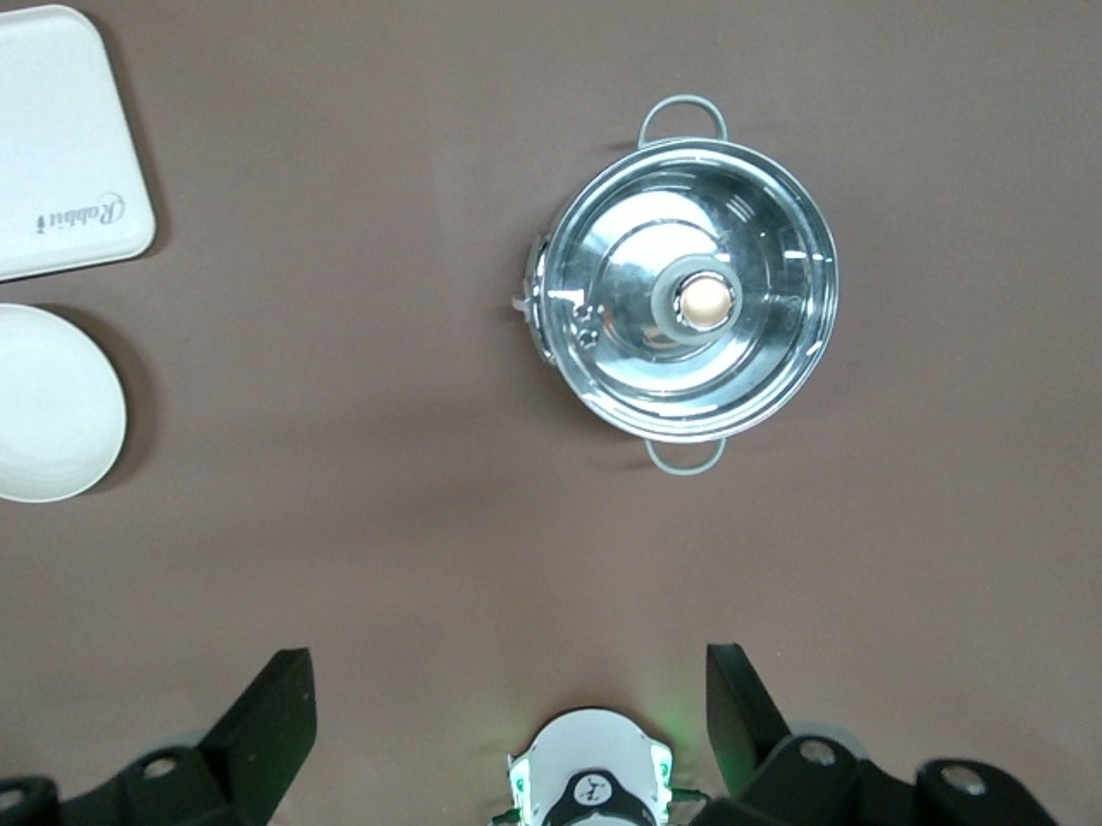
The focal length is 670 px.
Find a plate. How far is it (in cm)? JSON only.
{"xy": [62, 405], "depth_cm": 66.8}
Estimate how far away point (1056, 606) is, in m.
0.745
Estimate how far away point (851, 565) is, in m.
0.728
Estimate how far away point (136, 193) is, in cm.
62.4
